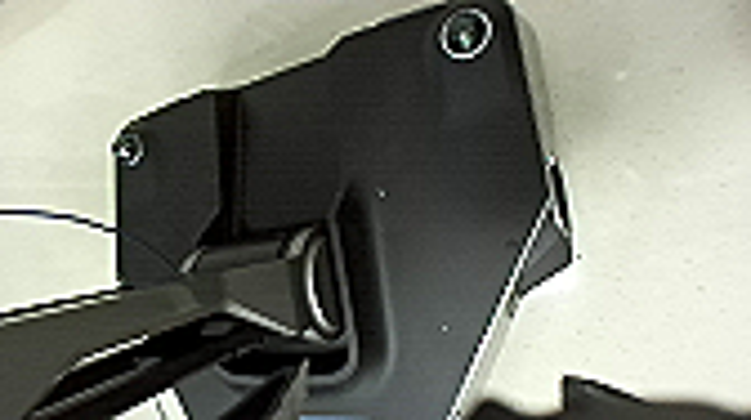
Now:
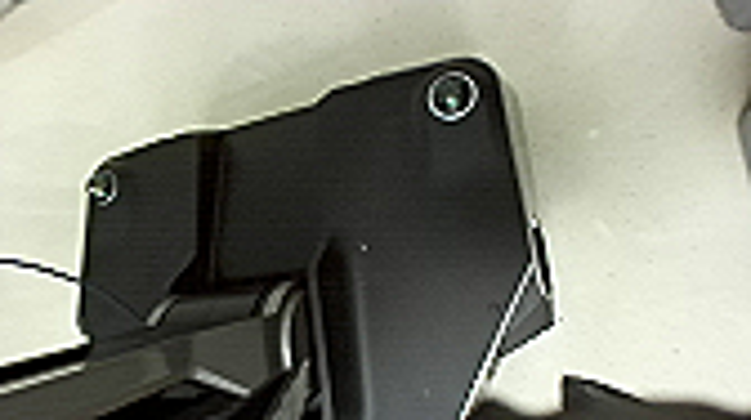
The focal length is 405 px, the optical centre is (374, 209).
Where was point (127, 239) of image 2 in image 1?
[155, 197]
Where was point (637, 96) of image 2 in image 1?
[665, 26]
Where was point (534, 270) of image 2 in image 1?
[552, 205]
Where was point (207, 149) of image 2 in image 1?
[225, 105]
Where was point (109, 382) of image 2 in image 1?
[149, 312]
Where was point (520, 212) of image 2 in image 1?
[538, 149]
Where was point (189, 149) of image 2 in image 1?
[207, 106]
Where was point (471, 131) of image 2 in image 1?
[486, 69]
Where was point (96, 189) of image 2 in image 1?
[121, 150]
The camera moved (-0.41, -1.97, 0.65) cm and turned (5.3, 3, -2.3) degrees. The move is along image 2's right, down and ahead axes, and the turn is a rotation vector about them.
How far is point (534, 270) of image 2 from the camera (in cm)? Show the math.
Same point in image 1: (552, 205)
Lens distortion: small
Corrected for the turn = (552, 205) rotated by (-5.3, -3, 2.3) degrees = (527, 249)
Parallax in y = 249 - 270 = -21 px
Pixels from centre = 249 - 209 = 40 px
Depth = (focal length * move down - pixels from centre * move ahead) / parallax = (405 * (-1.97) - 40 * 0.65) / (-21) = (-797.85 - 26) / (-21) = -823.85 / (-21) = 39.2 cm
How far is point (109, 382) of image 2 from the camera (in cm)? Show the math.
Same point in image 1: (149, 312)
Lens distortion: small
Corrected for the turn = (149, 312) rotated by (-5.3, -3, 2.3) degrees = (108, 347)
Parallax in y = 347 - 382 = -35 px
Pixels from centre = 347 - 209 = 138 px
Depth = (focal length * move down - pixels from centre * move ahead) / parallax = (405 * (-1.97) - 138 * 0.65) / (-35) = (-797.85 - 89.7) / (-35) = -887.55 / (-35) = 25.4 cm
